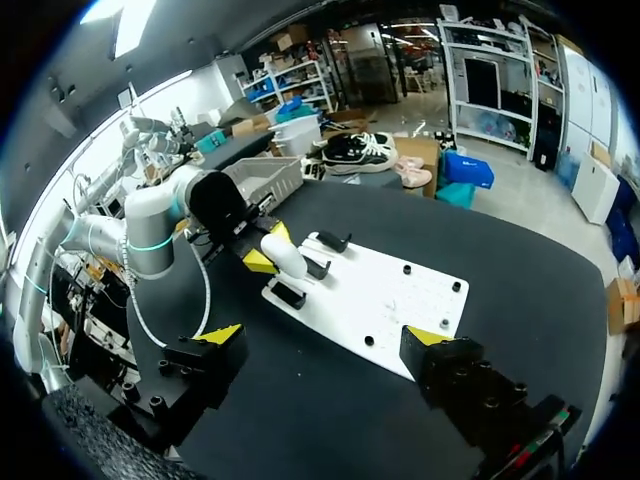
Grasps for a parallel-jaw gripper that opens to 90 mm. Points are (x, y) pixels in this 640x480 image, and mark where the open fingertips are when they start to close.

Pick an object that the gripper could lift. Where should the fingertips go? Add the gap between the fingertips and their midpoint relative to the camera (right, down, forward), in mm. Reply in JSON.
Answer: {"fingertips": [[283, 310], [299, 288]], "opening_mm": 44, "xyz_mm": [-51, 75, 318]}

